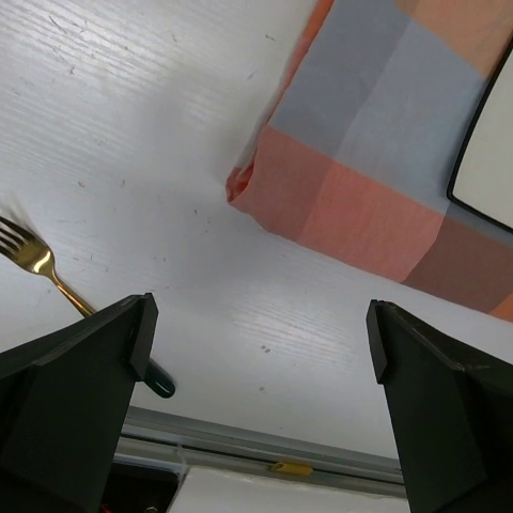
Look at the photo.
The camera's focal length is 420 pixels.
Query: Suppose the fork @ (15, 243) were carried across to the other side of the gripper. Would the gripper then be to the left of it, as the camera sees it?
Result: Yes
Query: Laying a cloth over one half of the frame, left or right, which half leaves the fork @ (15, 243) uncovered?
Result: Right
